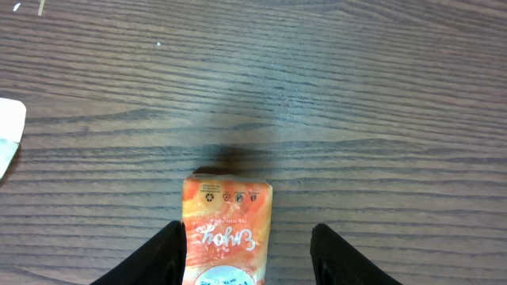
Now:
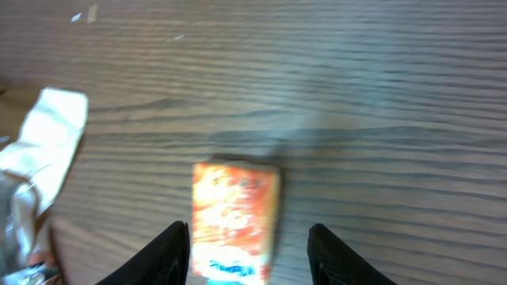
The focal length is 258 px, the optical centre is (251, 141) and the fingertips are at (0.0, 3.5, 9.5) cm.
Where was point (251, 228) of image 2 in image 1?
[247, 243]
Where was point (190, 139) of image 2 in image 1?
[168, 154]
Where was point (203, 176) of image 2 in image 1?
[196, 191]
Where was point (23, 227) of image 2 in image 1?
out of view
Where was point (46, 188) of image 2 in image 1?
out of view
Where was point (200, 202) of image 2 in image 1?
[191, 220]
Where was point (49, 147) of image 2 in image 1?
out of view
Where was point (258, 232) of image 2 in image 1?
[254, 246]
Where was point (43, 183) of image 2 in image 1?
out of view
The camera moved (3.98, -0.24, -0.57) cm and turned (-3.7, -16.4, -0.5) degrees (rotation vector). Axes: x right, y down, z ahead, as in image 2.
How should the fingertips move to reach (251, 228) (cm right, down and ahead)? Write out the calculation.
Same point in image 1: (247, 243)
Lens distortion: small
Corrected for the turn = (247, 243) rotated by (3.7, 16.4, 0.5) degrees = (321, 228)
Shift in x = 321 - 251 = 70 px
Pixels from centre = 321 - 251 = 70 px
Depth = (focal length * move right - pixels from centre * move ahead) / shift = (258 * 3.98 - 70 * (-0.57)) / 70 = (1026.84 - (-39.9)) / 70 = 1066.74 / 70 = 15.2 cm
Right of the camera = (x - centre x) * depth / focal length = (251 - 251) * 15.2 / 258 = 0.0 cm
Down from the camera = (y - centre y) * depth / focal length = (228 - 141) * 15.2 / 258 = 5.1 cm
Offset = (right, down, depth) - fingertips = (0.0, 5.1, 15.2) - (0.0, 3.5, 9.5) = (0.0, 1.6, 5.7) cm
Between the fingers? no
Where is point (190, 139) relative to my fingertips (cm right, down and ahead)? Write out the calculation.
Same point in image 1: (168, 154)
Lens distortion: small
Corrected for the turn = (168, 154) rotated by (3.7, 16.4, 0.5) degrees = (245, 137)
Shift in x = 245 - 190 = 55 px
Pixels from centre = 245 - 251 = -6 px
Depth = (focal length * move right - pixels from centre * move ahead) / shift = (258 * 3.98 - (-6) * (-0.57)) / 55 = (1026.84 - 3.42) / 55 = 1023.42 / 55 = 18.6 cm
Right of the camera = (x - centre x) * depth / focal length = (190 - 251) * 18.6 / 258 = -4.4 cm
Down from the camera = (y - centre y) * depth / focal length = (139 - 141) * 18.6 / 258 = -0.1 cm
Offset = (right, down, depth) - fingertips = (-4.4, -0.1, 18.6) - (0.0, 3.5, 9.5) = (-4.4, -3.6, 9.1) cm
Between the fingers? no
